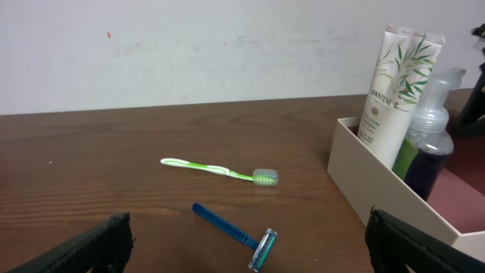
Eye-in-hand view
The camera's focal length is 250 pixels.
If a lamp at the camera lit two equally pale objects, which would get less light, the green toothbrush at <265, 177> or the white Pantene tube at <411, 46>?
the green toothbrush
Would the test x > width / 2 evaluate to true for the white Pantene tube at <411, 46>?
yes
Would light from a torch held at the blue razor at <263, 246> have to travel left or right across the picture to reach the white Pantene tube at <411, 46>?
right
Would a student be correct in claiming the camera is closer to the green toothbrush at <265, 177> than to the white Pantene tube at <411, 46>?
no
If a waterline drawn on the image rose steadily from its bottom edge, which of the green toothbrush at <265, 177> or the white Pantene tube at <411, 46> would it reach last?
the white Pantene tube
